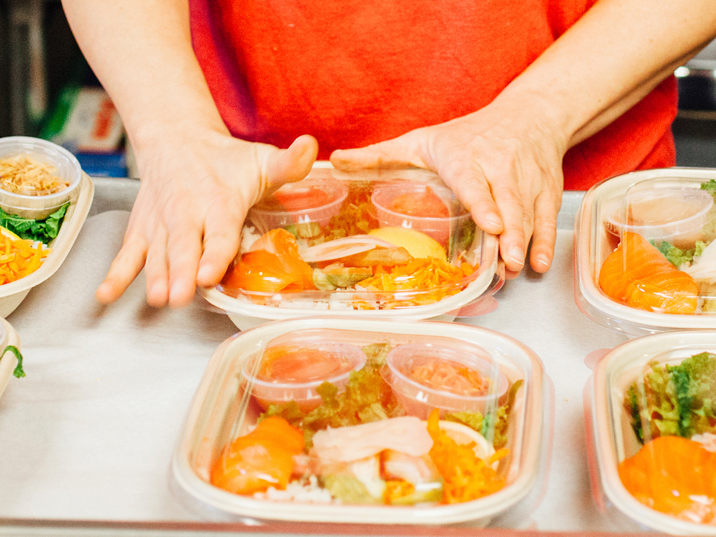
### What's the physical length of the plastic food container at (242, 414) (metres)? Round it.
Approx. 0.20 m.

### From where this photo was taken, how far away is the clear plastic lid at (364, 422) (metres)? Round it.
Approx. 0.63 m.

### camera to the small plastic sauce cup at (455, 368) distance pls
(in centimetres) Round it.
Approx. 68 cm.

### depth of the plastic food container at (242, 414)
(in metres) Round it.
Approx. 0.65 m.

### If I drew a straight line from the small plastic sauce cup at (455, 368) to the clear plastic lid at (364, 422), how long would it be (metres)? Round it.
Approx. 0.07 m.

